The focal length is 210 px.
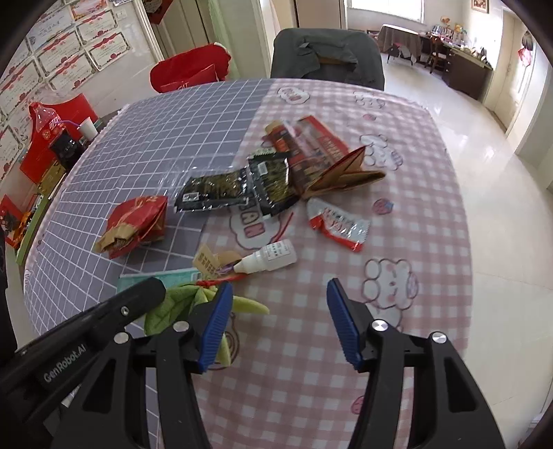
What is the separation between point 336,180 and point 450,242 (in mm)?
160

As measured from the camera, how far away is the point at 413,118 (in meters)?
0.309

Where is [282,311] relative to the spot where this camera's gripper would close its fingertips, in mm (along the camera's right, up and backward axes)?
(3, -38, -60)

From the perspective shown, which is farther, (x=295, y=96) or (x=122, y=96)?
(x=122, y=96)

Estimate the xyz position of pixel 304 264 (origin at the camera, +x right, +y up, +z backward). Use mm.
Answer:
(26, -32, -209)

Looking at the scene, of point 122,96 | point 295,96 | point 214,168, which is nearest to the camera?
point 214,168

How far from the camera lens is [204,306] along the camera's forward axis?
0.093m

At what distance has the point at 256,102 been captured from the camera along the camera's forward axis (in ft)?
1.244

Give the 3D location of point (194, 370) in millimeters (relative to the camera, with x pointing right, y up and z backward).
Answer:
(-31, -51, -62)

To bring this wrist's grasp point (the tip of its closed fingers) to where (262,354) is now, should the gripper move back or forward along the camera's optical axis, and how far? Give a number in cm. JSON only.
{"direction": "forward", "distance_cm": 4.2}

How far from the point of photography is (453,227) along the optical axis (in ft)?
0.657

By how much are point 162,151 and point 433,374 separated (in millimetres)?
455

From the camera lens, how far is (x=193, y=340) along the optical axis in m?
0.072

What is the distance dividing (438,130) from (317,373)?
0.441 metres

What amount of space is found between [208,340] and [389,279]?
0.179 metres

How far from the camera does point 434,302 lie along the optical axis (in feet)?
0.547

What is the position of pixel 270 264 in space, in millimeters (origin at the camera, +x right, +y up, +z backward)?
(-8, -31, -201)

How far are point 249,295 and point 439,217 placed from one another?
0.243 metres

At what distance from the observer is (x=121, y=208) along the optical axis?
0.799 feet

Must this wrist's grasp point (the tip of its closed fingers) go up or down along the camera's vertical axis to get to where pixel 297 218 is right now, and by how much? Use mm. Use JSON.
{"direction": "up", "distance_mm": 51}

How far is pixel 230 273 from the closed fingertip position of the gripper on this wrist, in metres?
0.092

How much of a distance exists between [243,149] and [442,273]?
1.037 ft

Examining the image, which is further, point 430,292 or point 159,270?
point 159,270

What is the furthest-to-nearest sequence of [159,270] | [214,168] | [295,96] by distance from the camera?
[295,96] → [214,168] → [159,270]

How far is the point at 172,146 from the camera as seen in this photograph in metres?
0.347

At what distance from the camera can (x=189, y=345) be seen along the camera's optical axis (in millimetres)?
69

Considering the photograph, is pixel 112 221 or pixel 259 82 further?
pixel 259 82
